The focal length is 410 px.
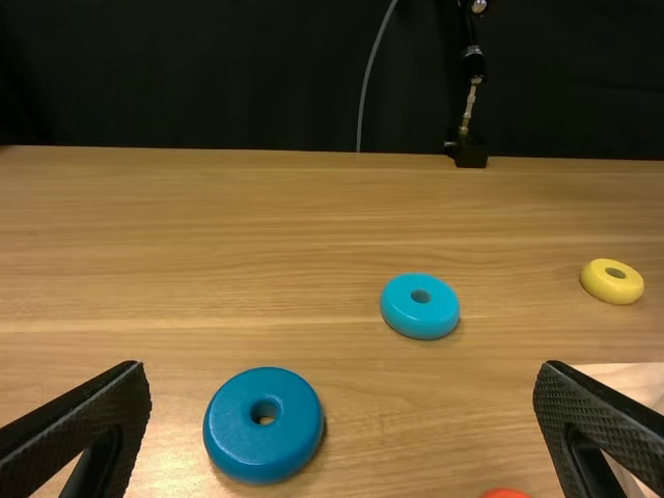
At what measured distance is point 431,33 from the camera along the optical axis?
1.991 ft

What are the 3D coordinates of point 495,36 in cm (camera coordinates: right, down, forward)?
(25.4, -33.3, 63.7)

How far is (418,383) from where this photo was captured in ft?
0.893

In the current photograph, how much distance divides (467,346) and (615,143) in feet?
2.136

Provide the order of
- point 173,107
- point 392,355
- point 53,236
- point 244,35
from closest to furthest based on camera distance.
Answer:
point 392,355, point 53,236, point 244,35, point 173,107

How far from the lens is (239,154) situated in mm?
577

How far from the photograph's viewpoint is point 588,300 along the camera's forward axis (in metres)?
0.356

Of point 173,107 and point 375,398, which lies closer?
point 375,398

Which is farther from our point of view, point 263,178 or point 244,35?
point 244,35

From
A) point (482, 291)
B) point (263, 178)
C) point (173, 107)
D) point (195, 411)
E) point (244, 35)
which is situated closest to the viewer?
point (195, 411)

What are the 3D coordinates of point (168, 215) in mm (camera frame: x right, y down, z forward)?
(-177, -34, 430)

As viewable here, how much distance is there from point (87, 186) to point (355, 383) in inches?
15.69

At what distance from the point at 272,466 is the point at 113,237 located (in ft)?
0.946

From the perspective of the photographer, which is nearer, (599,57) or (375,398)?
(375,398)

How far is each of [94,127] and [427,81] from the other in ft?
1.772

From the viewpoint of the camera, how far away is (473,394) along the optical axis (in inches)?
10.54

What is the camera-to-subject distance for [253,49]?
0.603 metres

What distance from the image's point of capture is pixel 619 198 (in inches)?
21.11

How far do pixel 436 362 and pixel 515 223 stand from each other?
244mm

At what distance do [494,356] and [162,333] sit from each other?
0.799ft

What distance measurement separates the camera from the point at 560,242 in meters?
0.433

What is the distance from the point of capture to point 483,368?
0.938 ft

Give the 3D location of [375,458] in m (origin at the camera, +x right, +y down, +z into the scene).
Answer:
(0.023, 0.119, 0.228)
